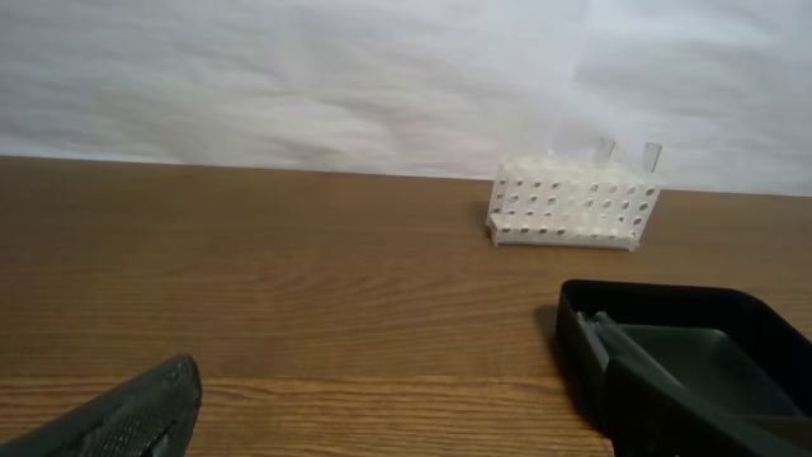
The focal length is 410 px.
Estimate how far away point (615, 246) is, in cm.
49.9
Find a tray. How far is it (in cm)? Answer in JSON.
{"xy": [660, 295], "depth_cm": 36.3}
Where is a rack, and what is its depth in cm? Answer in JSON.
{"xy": [574, 203], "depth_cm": 46.8}
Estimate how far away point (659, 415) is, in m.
0.072
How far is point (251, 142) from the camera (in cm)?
60.5
